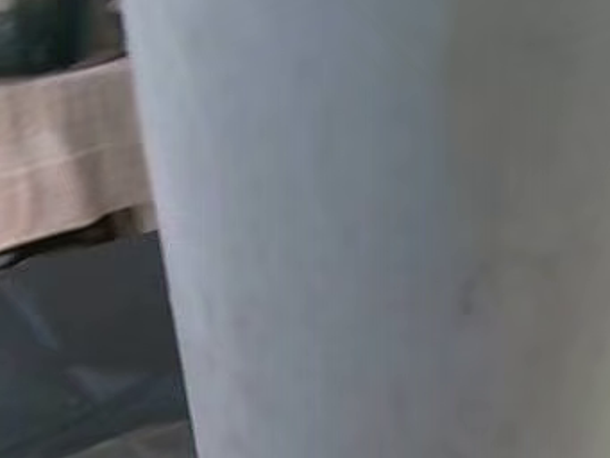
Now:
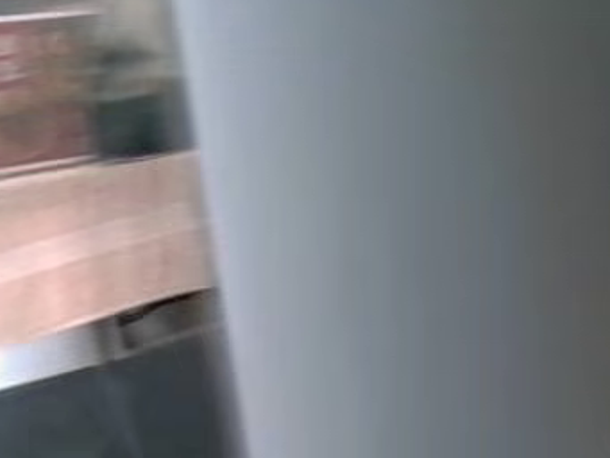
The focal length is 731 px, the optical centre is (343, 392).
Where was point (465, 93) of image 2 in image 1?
out of view
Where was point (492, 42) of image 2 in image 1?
out of view
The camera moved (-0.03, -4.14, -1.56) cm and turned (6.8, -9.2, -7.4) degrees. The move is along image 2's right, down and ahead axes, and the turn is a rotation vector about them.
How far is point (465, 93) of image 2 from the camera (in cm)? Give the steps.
In image 1: out of view, so can't triangulate
Estimated depth ≈ 3.9 cm
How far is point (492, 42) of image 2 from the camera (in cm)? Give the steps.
In image 1: out of view, so can't triangulate
Estimated depth ≈ 3.8 cm
